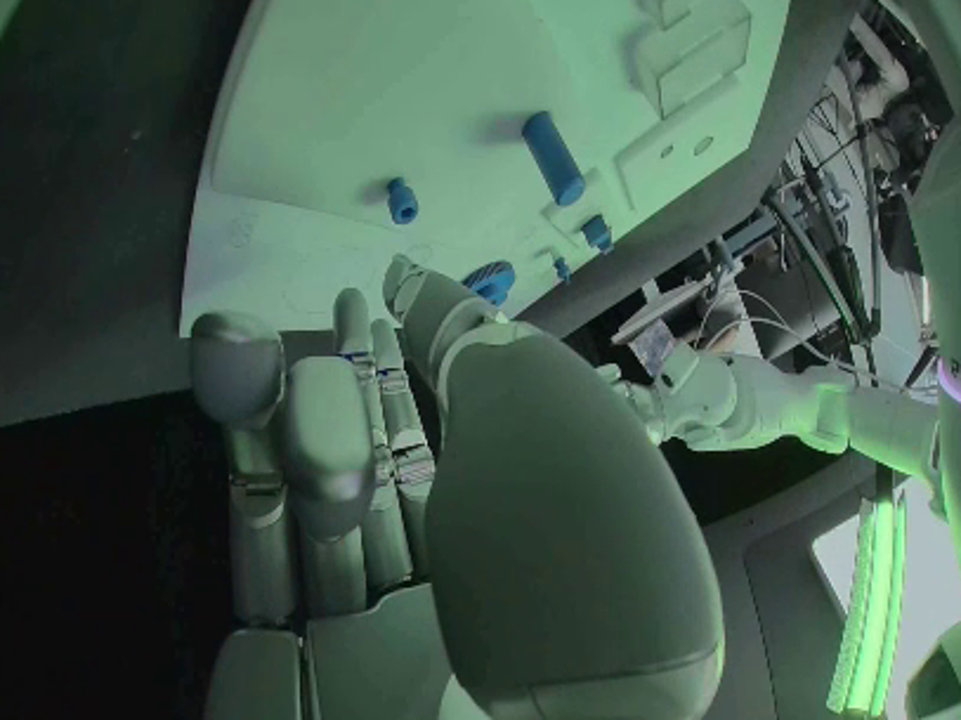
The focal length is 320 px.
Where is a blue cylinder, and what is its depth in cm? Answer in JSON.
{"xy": [541, 135], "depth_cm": 12.8}
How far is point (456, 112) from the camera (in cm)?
12.4
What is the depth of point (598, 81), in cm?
13.1
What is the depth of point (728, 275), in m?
1.057
